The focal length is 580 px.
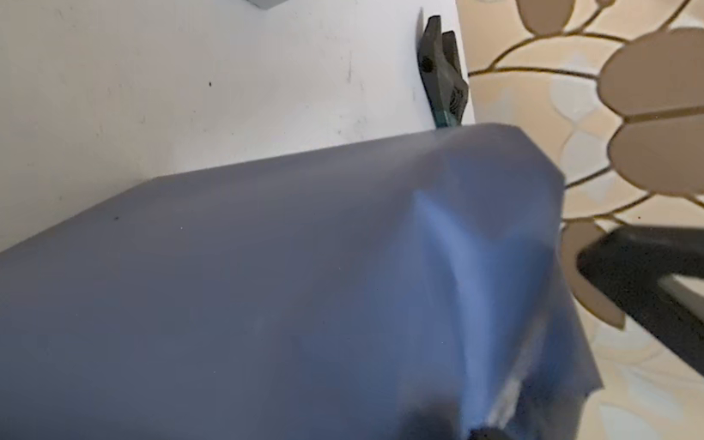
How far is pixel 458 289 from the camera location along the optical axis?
109 mm

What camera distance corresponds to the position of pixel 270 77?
294mm

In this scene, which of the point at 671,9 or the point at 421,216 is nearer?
the point at 421,216

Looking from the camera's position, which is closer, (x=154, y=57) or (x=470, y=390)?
(x=470, y=390)

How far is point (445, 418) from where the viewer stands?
0.099 m

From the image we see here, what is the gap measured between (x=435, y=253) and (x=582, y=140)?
2.067 feet

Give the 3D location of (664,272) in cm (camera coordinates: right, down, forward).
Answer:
(5.9, 0.8, 13.7)

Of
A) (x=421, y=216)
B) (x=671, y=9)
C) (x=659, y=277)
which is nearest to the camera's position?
(x=421, y=216)

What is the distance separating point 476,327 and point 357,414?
36mm

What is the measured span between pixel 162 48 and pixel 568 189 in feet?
1.873

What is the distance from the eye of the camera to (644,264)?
137 mm

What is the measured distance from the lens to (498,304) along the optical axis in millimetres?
119

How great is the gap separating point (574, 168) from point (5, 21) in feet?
2.097

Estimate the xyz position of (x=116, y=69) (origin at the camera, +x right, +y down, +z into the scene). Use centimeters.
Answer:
(-8.7, -5.2, 19.7)

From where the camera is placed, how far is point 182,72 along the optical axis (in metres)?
0.231

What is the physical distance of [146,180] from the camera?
0.210 metres

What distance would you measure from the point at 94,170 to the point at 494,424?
0.141 metres

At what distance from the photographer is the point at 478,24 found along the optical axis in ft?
2.276

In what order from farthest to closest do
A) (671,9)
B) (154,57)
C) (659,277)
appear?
(671,9)
(154,57)
(659,277)

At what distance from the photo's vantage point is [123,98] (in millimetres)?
200

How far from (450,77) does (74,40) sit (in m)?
0.395

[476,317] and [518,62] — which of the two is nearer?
[476,317]

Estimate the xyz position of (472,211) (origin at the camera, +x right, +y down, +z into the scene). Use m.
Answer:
(0.021, -0.002, 0.118)
